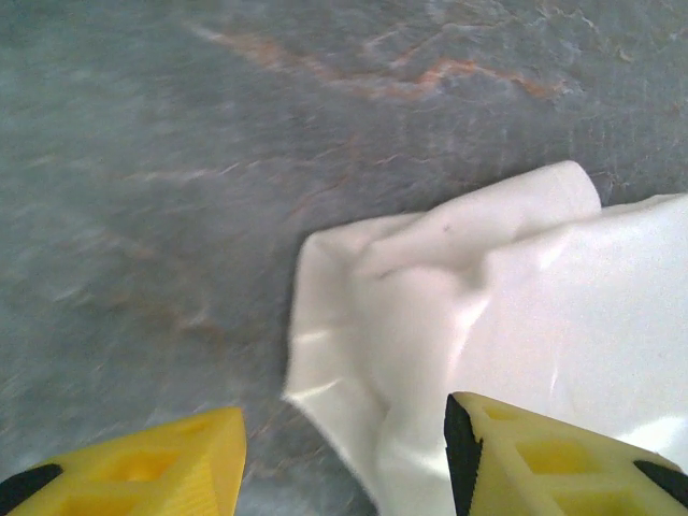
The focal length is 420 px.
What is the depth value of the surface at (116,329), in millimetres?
Around 145 millimetres.

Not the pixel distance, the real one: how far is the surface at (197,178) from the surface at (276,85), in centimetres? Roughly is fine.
Around 5 centimetres.

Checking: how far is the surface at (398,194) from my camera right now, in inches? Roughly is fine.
Around 7 inches.

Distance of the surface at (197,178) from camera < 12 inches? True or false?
True.

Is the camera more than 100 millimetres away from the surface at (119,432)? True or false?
True.

